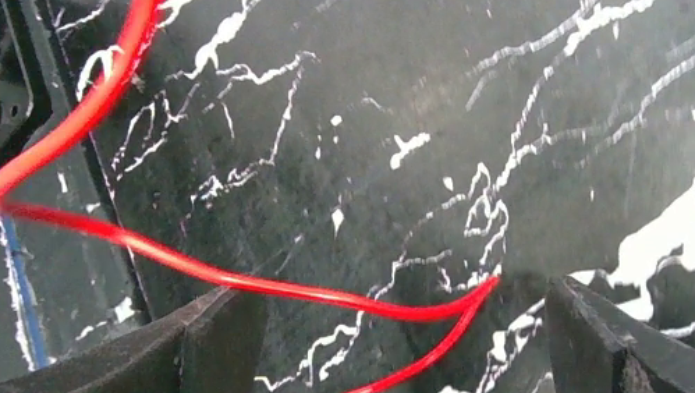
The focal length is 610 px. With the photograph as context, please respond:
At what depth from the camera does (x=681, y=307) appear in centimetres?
14.2

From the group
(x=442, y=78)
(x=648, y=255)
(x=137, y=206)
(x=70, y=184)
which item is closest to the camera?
(x=648, y=255)

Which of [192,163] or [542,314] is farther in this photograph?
[192,163]

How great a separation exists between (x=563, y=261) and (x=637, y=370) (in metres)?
0.085

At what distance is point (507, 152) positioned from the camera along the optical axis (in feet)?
0.576

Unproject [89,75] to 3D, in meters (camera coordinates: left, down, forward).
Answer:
(0.119, -0.056, 0.304)

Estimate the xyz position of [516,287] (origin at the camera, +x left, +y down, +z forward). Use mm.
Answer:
(-49, 26, 168)

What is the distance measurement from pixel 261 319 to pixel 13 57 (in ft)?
0.864

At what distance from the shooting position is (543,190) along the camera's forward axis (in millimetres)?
168

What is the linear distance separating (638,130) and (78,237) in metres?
0.250

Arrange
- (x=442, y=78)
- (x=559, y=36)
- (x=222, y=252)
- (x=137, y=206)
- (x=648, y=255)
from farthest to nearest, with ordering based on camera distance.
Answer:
(x=137, y=206)
(x=222, y=252)
(x=442, y=78)
(x=559, y=36)
(x=648, y=255)

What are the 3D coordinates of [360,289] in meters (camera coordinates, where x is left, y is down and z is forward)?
(-0.005, 0.031, 0.199)

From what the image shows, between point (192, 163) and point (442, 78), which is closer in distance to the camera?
point (442, 78)

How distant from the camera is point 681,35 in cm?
15.1

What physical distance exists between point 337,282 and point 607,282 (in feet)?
0.293

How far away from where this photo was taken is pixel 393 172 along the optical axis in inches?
7.81

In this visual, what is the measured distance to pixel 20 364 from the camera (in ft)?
0.997

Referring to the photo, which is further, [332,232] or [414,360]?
[332,232]

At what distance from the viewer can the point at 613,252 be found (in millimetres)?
154

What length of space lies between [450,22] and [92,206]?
7.47 inches

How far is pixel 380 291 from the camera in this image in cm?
19.4

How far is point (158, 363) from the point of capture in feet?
0.308

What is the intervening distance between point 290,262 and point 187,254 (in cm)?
5.3
